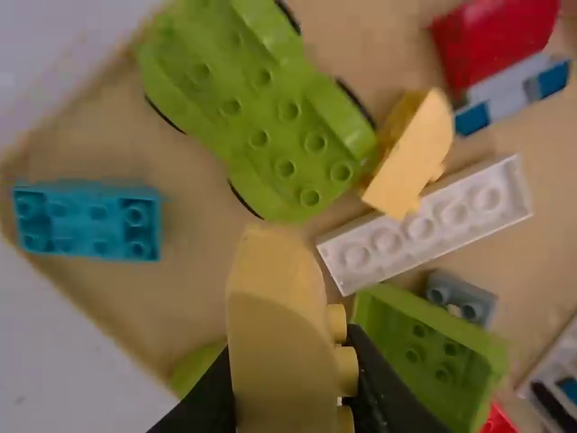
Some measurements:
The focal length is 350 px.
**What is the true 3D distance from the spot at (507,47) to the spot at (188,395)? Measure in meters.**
0.151 meters

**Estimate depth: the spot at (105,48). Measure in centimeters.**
15.3 centimeters

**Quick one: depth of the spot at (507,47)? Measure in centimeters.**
12.9 centimeters

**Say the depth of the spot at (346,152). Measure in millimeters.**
139 millimeters

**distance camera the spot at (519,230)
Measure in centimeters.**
17.9 centimeters

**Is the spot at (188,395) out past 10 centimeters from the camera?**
no

